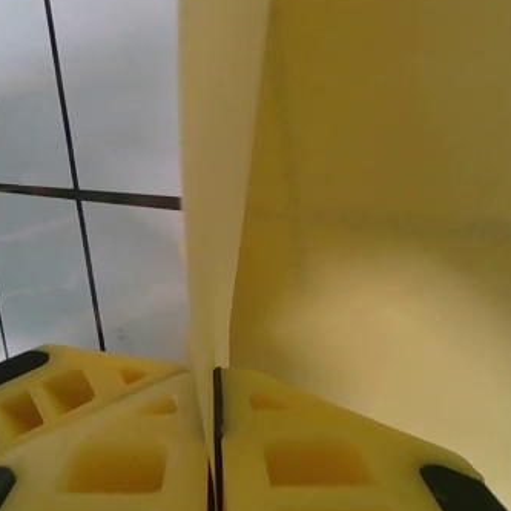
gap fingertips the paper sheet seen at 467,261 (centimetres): 5.2
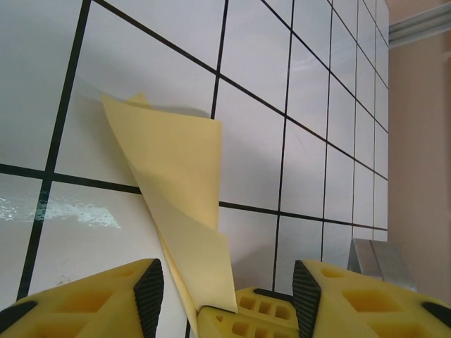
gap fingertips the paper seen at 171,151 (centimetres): 10.7
